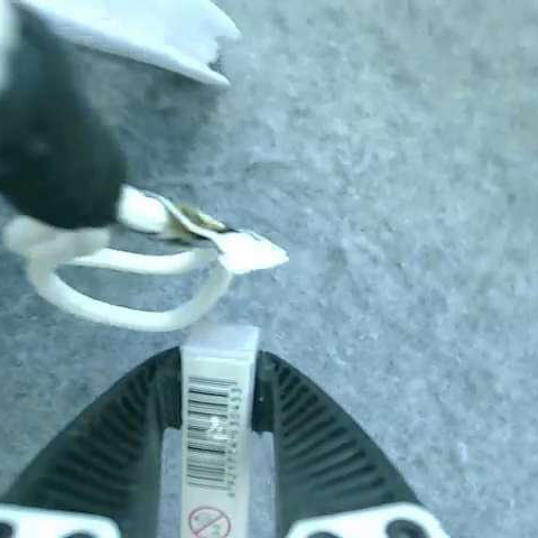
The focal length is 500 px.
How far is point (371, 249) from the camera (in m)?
0.202
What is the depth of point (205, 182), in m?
0.203
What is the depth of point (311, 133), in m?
0.206
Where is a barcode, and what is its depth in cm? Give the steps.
Position in the image: (206, 434)
Endpoints: (184, 431), (229, 435)
Size in the image = sqrt((229 - 184)^2 + (435 - 431)^2) = 45 px
Physical size ≈ 1.1 cm
Distance from the camera = focal length * physical size / size in the image = 500 * 1.1 / 45 = 12.2 cm
